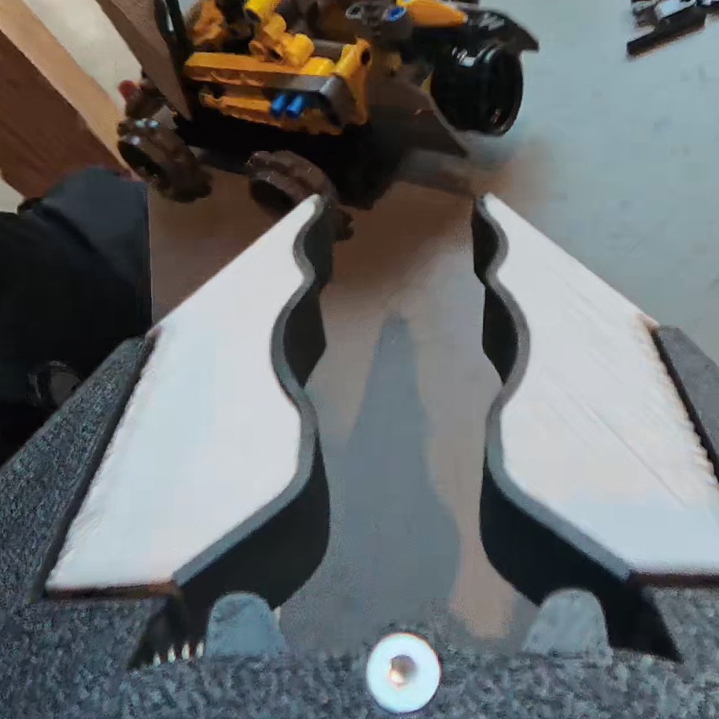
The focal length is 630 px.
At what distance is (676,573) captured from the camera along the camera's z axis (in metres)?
0.065

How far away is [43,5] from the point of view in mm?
2338

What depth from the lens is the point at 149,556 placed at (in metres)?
0.070

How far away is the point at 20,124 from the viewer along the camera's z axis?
1.047 metres

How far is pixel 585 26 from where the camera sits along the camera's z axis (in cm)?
24.1

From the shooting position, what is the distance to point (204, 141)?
0.275 m

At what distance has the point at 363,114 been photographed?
0.682 feet

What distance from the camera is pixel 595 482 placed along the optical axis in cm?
7.3
